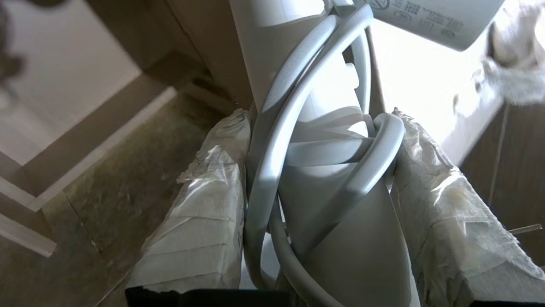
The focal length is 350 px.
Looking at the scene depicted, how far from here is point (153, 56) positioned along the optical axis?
2.324 feet

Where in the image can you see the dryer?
(323, 126)

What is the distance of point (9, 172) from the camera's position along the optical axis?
0.60 m

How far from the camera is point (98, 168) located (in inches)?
29.19

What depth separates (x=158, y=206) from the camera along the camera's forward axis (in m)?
0.61

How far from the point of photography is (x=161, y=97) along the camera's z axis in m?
0.64

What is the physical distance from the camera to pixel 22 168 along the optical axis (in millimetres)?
636

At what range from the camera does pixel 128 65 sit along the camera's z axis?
68.2cm

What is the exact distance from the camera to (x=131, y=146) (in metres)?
0.74
